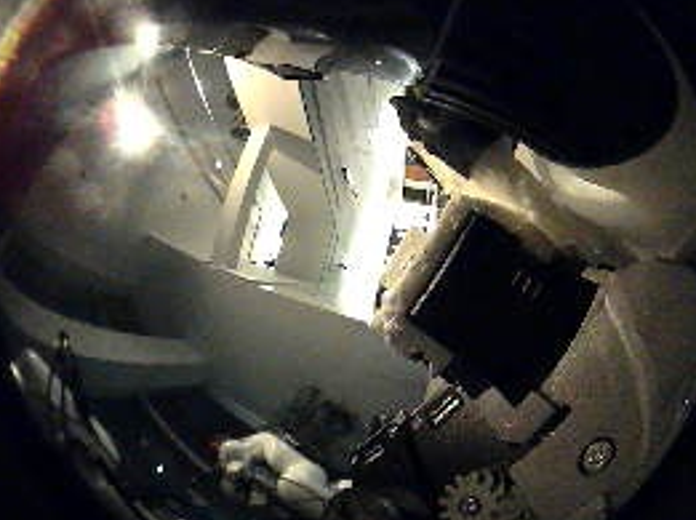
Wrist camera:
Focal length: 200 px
> camera to the spot at pixel (318, 225) distance pls
4.17 m
> At what distance from the camera does the spot at pixel (270, 366) appear?
2.28 m
> From the spot at pixel (318, 225), how far is the spot at pixel (342, 414)?
3.36 m
> Find the depth of the spot at pixel (268, 188).
4.51 m
